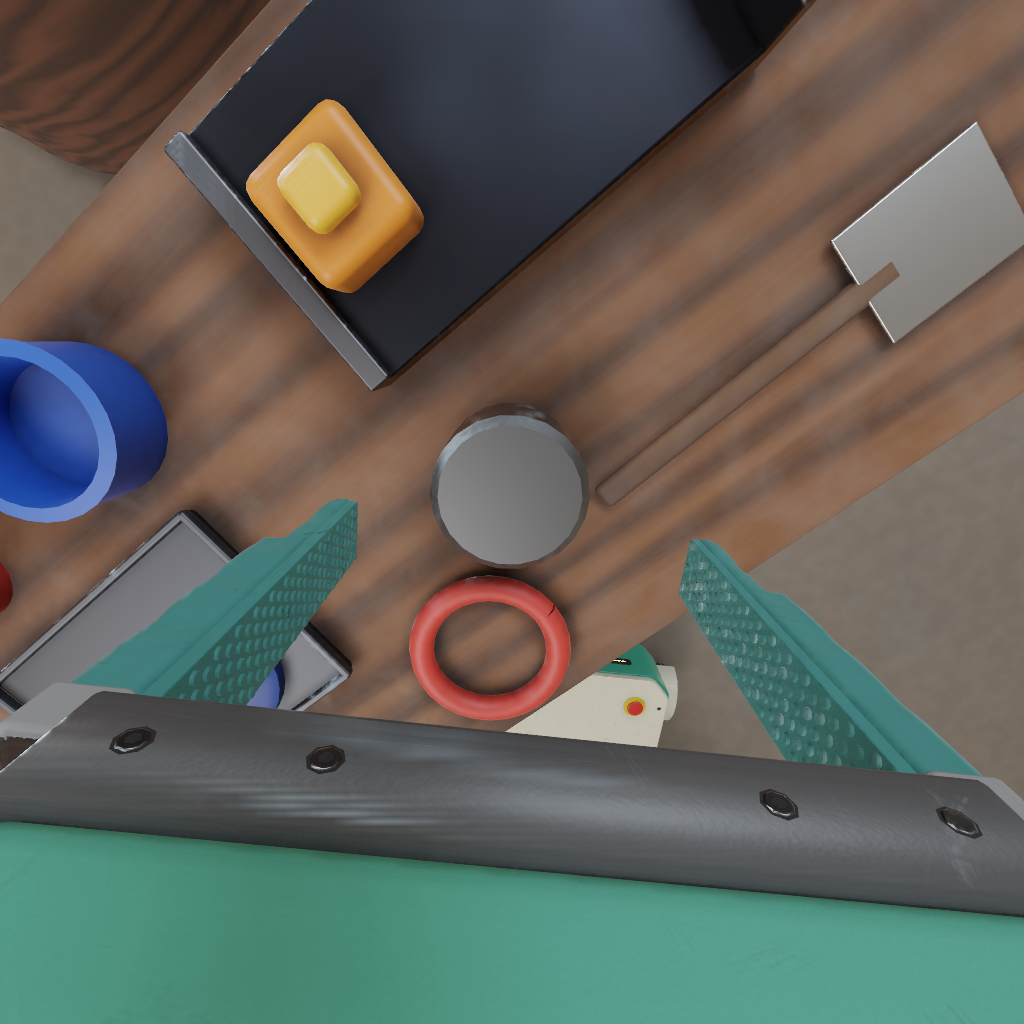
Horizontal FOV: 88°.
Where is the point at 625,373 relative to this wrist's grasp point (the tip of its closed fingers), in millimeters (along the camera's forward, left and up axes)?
(127, -68, 102)

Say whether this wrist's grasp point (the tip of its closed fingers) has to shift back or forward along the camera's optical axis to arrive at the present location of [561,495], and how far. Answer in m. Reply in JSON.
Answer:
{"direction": "forward", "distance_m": 0.084}

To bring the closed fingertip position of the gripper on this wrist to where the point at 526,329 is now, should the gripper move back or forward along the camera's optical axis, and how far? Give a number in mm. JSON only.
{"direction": "forward", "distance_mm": 119}

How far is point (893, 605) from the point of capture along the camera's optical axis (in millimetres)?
1296

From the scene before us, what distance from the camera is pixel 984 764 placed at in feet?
4.734

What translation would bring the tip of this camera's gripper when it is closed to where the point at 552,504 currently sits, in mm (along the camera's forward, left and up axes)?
(86, -18, 18)

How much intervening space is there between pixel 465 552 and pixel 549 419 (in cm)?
9.3

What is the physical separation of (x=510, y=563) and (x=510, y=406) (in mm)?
95

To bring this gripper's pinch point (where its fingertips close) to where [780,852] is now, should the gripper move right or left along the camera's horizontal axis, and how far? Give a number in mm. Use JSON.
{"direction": "right", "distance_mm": 27}

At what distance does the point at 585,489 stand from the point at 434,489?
0.084 meters

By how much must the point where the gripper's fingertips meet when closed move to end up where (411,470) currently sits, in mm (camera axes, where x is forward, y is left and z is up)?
(147, 71, 42)

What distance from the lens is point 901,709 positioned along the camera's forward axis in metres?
0.111

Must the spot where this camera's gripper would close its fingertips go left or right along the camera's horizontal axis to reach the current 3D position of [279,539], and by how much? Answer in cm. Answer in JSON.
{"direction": "left", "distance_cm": 7.3}

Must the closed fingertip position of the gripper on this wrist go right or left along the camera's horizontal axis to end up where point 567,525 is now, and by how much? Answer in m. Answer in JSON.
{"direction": "right", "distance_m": 0.027}

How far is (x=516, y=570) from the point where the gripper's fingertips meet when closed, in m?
0.171

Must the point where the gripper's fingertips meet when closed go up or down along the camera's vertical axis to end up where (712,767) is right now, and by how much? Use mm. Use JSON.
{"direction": "down", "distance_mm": 21}

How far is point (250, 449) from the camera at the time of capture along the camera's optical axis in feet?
1.149

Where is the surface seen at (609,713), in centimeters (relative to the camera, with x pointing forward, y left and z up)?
(113.2, -20.9, -43.1)

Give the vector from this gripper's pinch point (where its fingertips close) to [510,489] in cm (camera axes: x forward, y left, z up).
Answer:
(8.3, 0.5, 2.7)

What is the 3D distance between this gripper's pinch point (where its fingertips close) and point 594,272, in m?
0.197
